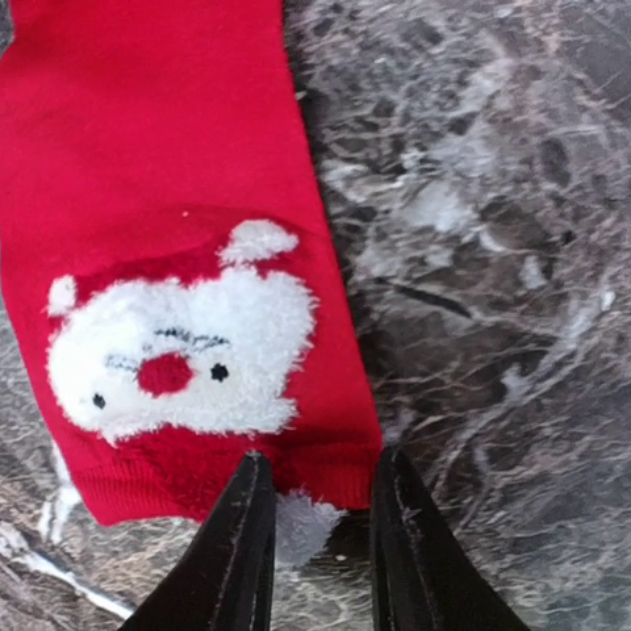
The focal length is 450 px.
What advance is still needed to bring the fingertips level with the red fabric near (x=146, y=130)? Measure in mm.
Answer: 43 mm ahead.
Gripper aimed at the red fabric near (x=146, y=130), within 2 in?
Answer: no
